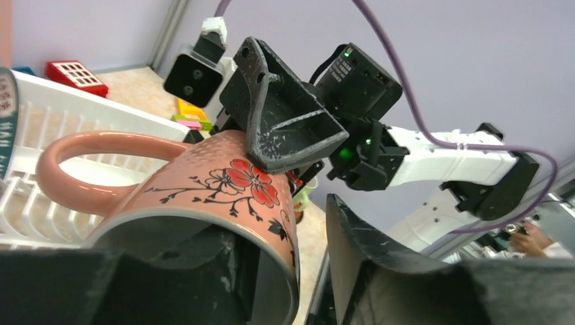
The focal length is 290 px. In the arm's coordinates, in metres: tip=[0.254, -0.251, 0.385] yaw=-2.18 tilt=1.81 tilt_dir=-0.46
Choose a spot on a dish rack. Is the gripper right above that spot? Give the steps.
Dish rack: at (62, 111)
Where the gripper would land: (292, 200)
Error right in the image ≈ -0.246 m
Error up in the image ≈ 0.279 m
Image right, in the arm's axes = (cos(yaw), sin(yaw)) = (cos(-2.18), sin(-2.18)) = (-0.572, -0.820)
Image up, in the arm's axes = (-sin(yaw), cos(yaw)) = (0.820, -0.572)
Move = error right × image right + error up × image up = -0.246 × (-0.572, -0.820) + 0.279 × (0.820, -0.572) = (0.369, 0.042) m
New position = tip + move = (0.254, -0.251) + (0.369, 0.042) = (0.623, -0.209) m
Length of the move = √(0.369² + 0.042²) = 0.371 m
Lined up (within 0.02 m)? 0.371 ≥ 0.02, so no
